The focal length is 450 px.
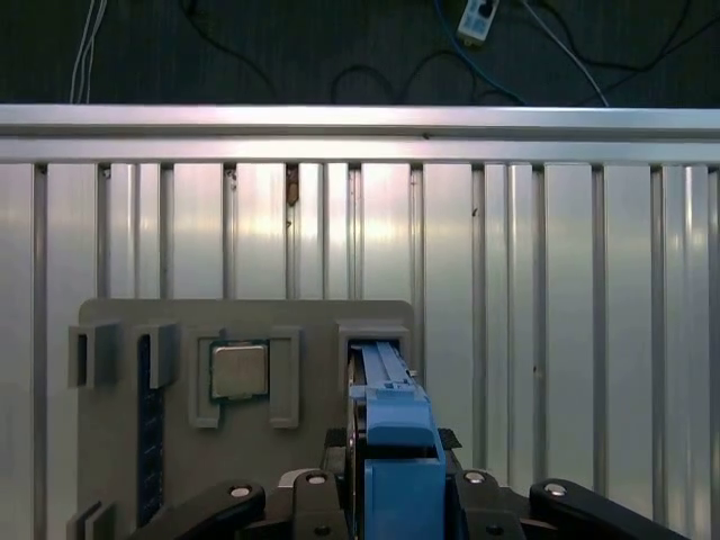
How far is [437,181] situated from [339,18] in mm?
1033

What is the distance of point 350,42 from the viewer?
44.40 inches

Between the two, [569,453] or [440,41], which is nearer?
[569,453]

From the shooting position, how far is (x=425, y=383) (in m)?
0.284

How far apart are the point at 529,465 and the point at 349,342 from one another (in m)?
0.150

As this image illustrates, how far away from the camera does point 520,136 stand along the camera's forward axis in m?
0.294

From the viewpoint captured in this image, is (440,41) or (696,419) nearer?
(696,419)

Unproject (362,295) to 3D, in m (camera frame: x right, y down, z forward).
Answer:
(0.003, 0.012, 0.285)

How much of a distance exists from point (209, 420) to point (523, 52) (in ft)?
4.008

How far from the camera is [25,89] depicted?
1.118 meters

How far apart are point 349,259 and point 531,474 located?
0.598 ft

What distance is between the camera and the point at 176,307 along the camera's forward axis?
27.4cm

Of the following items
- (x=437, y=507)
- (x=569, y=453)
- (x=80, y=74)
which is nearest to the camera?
(x=437, y=507)

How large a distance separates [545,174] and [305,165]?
0.156 meters

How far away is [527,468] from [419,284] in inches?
5.45

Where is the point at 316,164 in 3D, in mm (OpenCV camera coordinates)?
(-27, -72, 286)

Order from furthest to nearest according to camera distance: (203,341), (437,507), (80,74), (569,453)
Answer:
(80,74) > (569,453) > (203,341) > (437,507)

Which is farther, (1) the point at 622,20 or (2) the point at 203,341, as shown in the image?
(1) the point at 622,20

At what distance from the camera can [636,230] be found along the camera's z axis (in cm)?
29.2

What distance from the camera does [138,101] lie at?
1.118 metres

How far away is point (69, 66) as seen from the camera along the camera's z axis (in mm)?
1119

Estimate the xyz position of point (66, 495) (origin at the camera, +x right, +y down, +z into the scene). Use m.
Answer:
(-0.183, 0.138, 0.277)

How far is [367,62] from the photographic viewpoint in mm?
1130
